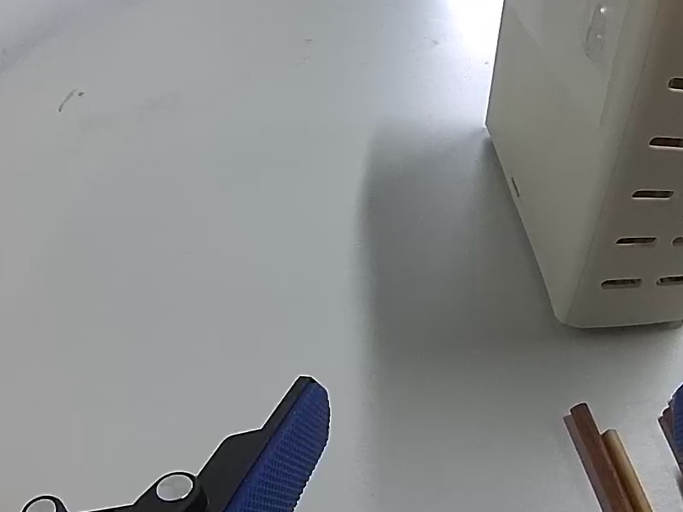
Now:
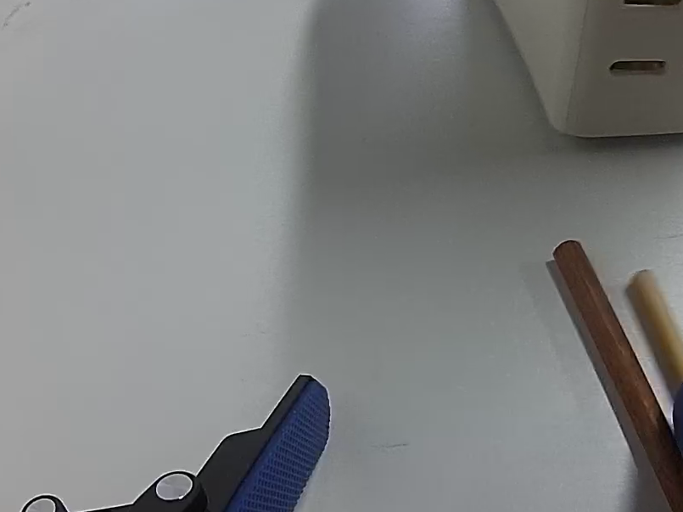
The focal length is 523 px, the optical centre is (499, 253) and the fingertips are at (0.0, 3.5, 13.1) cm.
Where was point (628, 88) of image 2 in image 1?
[614, 296]
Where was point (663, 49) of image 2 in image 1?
[640, 271]
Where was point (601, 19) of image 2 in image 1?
[599, 254]
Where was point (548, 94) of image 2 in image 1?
[555, 294]
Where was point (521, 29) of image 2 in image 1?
[537, 231]
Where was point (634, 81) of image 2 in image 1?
[618, 291]
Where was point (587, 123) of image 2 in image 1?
[583, 318]
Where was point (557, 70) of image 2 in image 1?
[565, 280]
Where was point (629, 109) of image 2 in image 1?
[613, 309]
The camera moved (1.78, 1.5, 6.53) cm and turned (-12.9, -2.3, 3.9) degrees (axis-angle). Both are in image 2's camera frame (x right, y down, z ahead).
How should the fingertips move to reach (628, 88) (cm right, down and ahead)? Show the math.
Match in image 1: (614, 296)
Lens distortion: too large to triangulate
Depth by eye ~ 14.5 cm
Right of the camera ~ 3.8 cm
Down from the camera ~ -4.8 cm
From the fingertips = (right, down, depth) - fingertips = (3.8, -4.8, 14.5) - (0.0, 3.5, 13.1) = (3.8, -8.3, 1.4) cm
Would closing now pinch that exact spot? no
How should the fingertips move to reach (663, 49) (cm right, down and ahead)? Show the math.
Match in image 1: (640, 271)
Lens distortion: too large to triangulate
Depth by eye ~ 13.5 cm
Right of the camera ~ 4.7 cm
Down from the camera ~ -5.8 cm
From the fingertips = (right, down, depth) - fingertips = (4.7, -5.8, 13.5) - (0.0, 3.5, 13.1) = (4.7, -9.3, 0.4) cm
Would closing now pinch that exact spot? no
